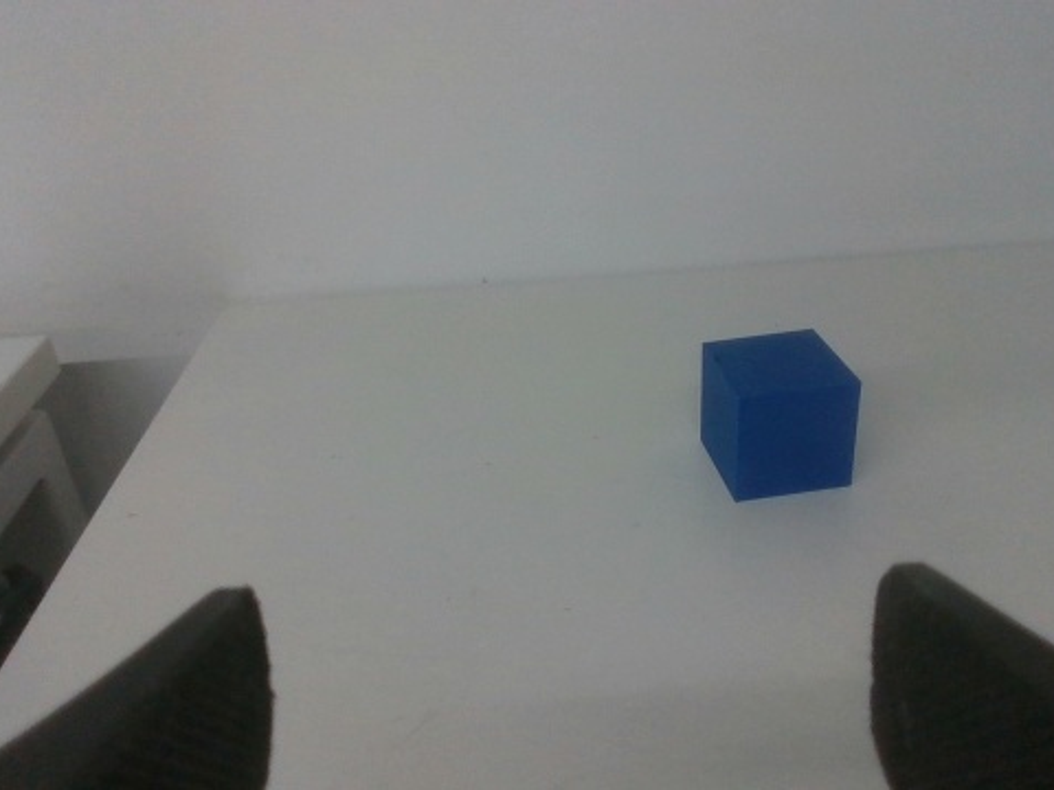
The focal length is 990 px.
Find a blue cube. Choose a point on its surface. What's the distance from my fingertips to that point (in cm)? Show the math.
Where the fingertips would meet: pixel (579, 654), depth ≈ 11.9 cm
Blue cube: pixel (778, 382), depth ≈ 39.7 cm
Forward = object depth - fingertip depth = 39.7 - 11.9 = 27.8 cm
Right of the fingertips ≈ 8.9 cm
Down from the fingertips ≈ -3.6 cm
Straight-line distance = sqrt(forward^2 + right^2 + down^2) = sqrt(27.8^2 + 8.9^2 + (-3.6)^2) = 29.4 cm
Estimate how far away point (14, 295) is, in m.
0.634
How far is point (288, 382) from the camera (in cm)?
54.7
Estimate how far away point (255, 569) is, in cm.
40.2
